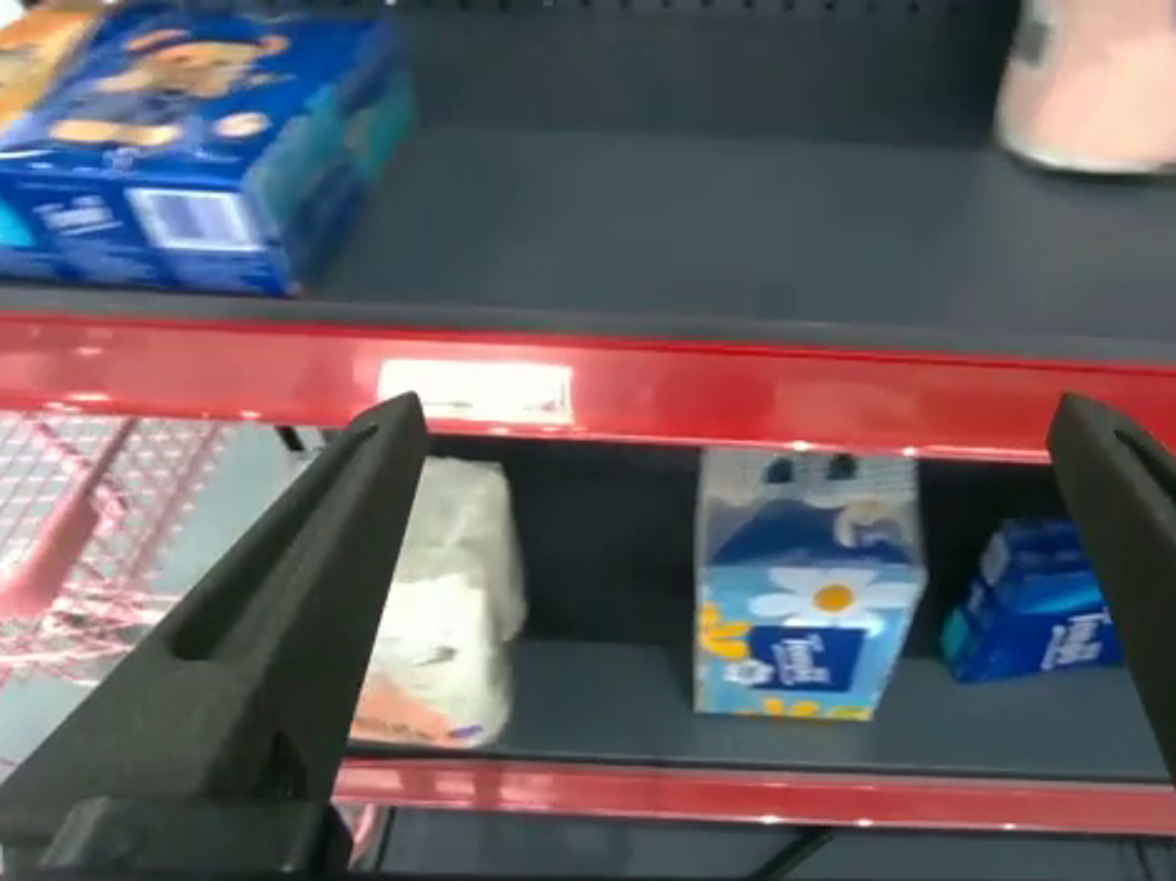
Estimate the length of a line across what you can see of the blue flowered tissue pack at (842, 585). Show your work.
True size ≈ 13.9 cm
Edges: (700, 583), (922, 587)
Size in the image = √((922 - 700)² + (587 - 583)²) = 222 px
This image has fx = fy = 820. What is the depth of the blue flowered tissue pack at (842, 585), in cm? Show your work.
Distance from the camera = focal length × true size / size in the image = 820 × 13.9 / 222 = 51.3 cm
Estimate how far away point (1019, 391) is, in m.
0.30
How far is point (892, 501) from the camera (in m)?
0.53
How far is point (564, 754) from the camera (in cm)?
62.8
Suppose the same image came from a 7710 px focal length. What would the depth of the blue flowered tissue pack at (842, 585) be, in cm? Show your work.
Distance from the camera = focal length × true size / size in the image = 7710 × 13.9 / 222 = 482.7 cm
